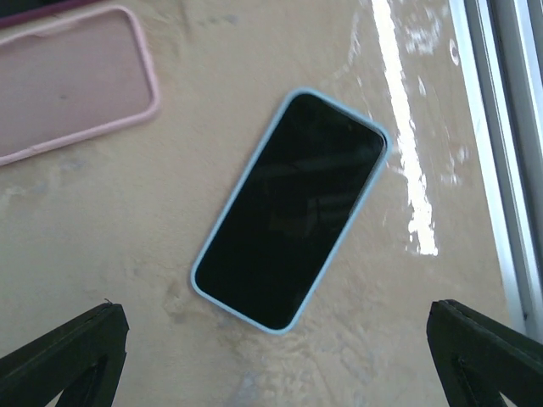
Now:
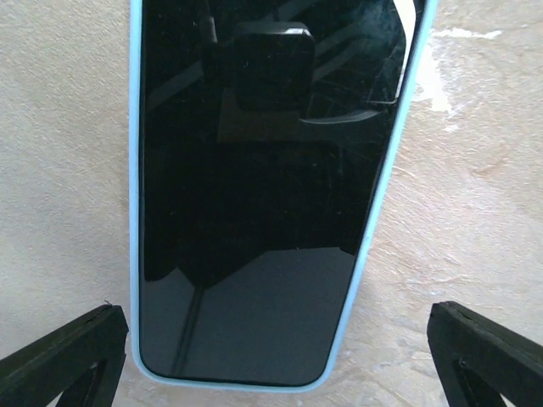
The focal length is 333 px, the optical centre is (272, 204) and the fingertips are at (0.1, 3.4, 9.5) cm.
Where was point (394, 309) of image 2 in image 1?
[340, 307]
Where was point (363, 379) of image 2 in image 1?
[308, 356]
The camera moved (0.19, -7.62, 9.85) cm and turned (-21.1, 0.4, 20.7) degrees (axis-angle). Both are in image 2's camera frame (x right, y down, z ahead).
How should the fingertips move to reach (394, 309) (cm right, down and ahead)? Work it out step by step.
In image 1: (340, 307)
Lens distortion: small
Without the rotation = (340, 307) rotated by (21.1, -0.4, -20.7) degrees = (345, 155)
Shift in y = 155 - 309 = -154 px
Pixels from centre = 155 - 204 = -49 px
Depth = (focal length × move down - pixels from centre × move ahead) / shift = (333 × (-7.62) - (-49) × 9.85) / (-154) = (-2537.46 - (-482.65)) / (-154) = -2054.81 / (-154) = 13.3 cm
Right of the camera = (x - centre x) × depth / focal length = (394 - 272) × 13.3 / 333 = 4.9 cm
Down from the camera = (y - centre y) × depth / focal length = (309 - 204) × 13.3 / 333 = 4.2 cm
From the fingertips = (right, down, depth) - fingertips = (4.9, 4.2, 13.3) - (0.1, 3.4, 9.5) = (4.8, 0.8, 3.8) cm
If I closed now, would that point be between the fingertips? no
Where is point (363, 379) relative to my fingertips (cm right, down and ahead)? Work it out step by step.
In image 1: (308, 356)
Lens distortion: small
Without the rotation = (308, 356) rotated by (21.1, -0.4, -20.7) degrees = (329, 207)
Shift in y = 207 - 379 = -172 px
Pixels from centre = 207 - 204 = 3 px
Depth = (focal length × move down - pixels from centre × move ahead) / shift = (333 × (-7.62) - 3 × 9.85) / (-172) = (-2537.46 - 29.55) / (-172) = -2567.01 / (-172) = 14.9 cm
Right of the camera = (x - centre x) × depth / focal length = (363 - 272) × 14.9 / 333 = 4.1 cm
Down from the camera = (y - centre y) × depth / focal length = (379 - 204) × 14.9 / 333 = 7.8 cm
From the fingertips = (right, down, depth) - fingertips = (4.1, 7.8, 14.9) - (0.1, 3.4, 9.5) = (4.0, 4.4, 5.4) cm
If I closed now, would that point be between the fingertips? no
